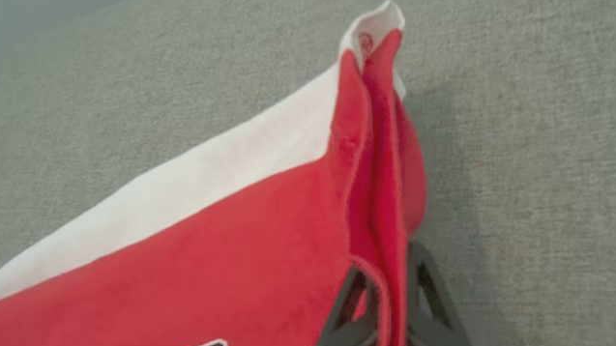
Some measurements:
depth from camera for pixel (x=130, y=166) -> Roughly 0.211 m.
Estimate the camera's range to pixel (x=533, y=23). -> I'd say 0.147 m.
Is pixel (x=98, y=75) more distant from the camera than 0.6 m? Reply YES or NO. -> NO
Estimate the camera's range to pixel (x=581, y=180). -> Close to 0.118 m.
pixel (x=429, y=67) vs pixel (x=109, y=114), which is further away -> Pixel (x=109, y=114) is farther.
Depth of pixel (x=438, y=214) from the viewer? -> Roughly 0.134 m from the viewpoint.
